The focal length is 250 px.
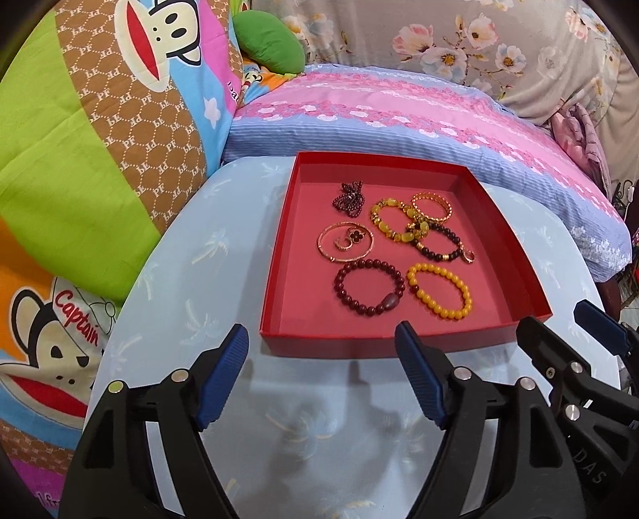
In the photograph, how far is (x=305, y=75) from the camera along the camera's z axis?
720 mm

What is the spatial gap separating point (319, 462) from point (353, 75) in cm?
103.3

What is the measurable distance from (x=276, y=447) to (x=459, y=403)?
141 millimetres

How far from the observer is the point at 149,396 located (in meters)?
0.061

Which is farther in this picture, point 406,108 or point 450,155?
point 406,108

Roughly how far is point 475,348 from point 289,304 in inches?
6.73

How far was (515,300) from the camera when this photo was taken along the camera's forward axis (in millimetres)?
189

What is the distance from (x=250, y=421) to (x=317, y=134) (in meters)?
0.422

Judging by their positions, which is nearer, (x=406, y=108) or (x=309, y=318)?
(x=309, y=318)

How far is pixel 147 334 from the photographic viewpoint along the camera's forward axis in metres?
0.185

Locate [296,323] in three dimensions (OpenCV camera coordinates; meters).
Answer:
(-0.019, 0.053, 0.199)

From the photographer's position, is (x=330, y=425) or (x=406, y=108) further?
(x=406, y=108)

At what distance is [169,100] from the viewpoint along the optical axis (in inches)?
9.38

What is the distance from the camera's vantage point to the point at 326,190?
0.315 metres

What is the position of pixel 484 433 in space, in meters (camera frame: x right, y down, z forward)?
(0.135, 0.143, 0.128)

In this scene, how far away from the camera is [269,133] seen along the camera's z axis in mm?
402

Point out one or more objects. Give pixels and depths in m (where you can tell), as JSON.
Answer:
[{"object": "round light-blue table", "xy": [200, 280], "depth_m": 0.227}, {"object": "dark red bead bracelet", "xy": [389, 302]}, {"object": "cartoon-monkey blanket", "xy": [100, 120]}, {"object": "red tray", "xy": [360, 347], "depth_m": 0.155}, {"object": "yellow bead bracelet", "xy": [437, 270]}, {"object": "green cushion", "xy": [268, 44]}]

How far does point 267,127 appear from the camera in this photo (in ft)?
1.308
